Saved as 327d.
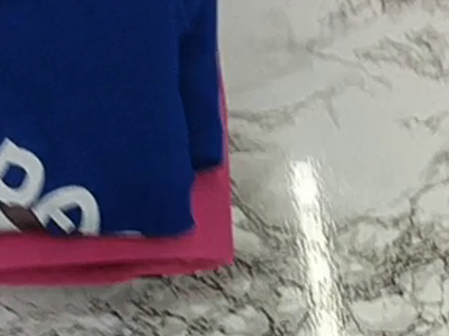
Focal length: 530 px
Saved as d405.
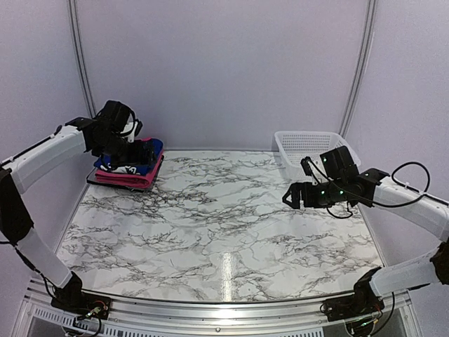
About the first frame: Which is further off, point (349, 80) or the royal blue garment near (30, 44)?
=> Point (349, 80).
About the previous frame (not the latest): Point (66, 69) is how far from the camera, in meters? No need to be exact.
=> 0.23m.
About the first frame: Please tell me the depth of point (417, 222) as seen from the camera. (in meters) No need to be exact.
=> 0.31m.
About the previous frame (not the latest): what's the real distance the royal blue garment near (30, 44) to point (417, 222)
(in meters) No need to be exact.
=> 0.24m.
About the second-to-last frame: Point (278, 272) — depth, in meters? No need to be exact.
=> 0.31m.
